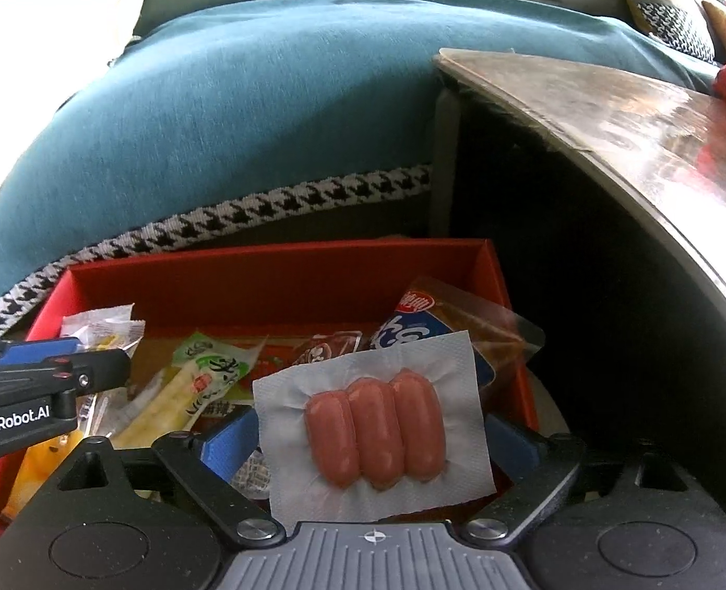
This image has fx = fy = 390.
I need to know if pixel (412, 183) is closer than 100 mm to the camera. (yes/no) No
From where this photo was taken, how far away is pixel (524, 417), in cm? 12
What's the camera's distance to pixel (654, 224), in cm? 10
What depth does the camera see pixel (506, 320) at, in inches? 6
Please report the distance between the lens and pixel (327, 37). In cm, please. 23
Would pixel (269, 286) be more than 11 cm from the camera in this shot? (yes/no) Yes
